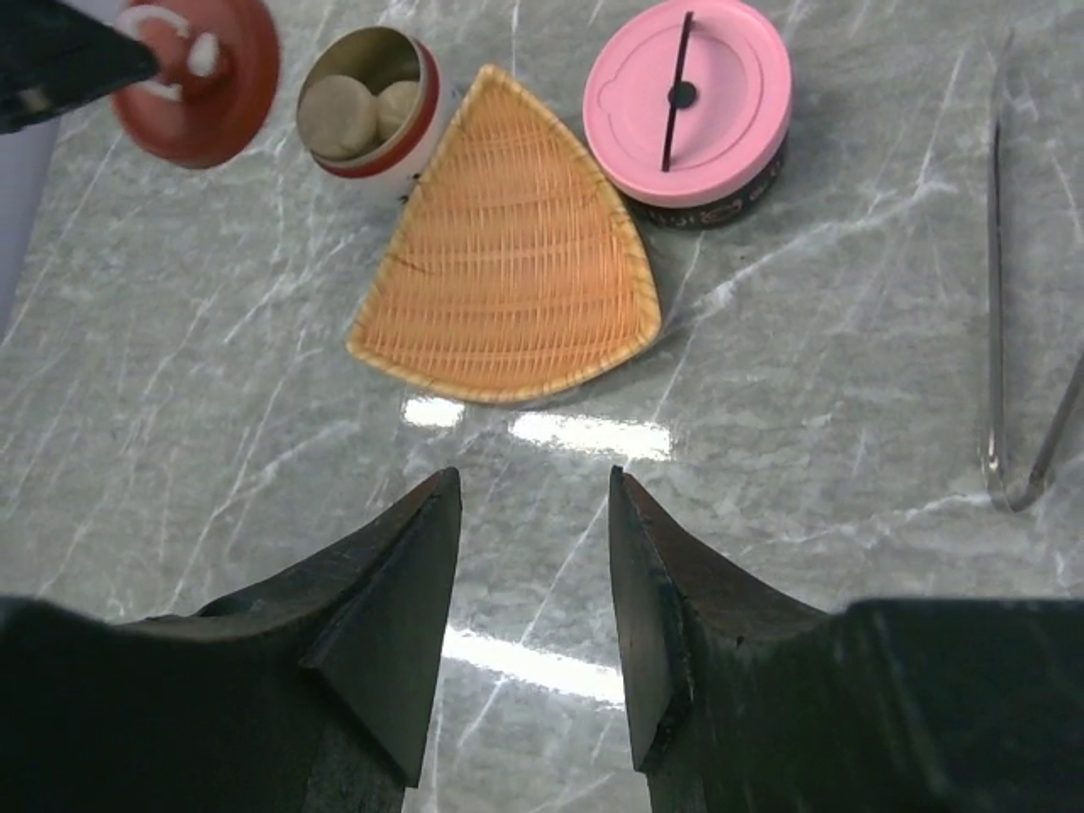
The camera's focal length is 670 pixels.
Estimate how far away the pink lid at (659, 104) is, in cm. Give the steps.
Actual size ≈ 12.1 cm
Edge pixels: (585, 104), (790, 104)
Apparent size = 790 - 585 = 205 px
Distance = focal length · actual size / apparent size = 670 · 12.1 / 205 = 39.5 cm
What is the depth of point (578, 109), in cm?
50.3
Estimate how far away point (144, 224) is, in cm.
64.9
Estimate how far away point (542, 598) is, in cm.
44.9
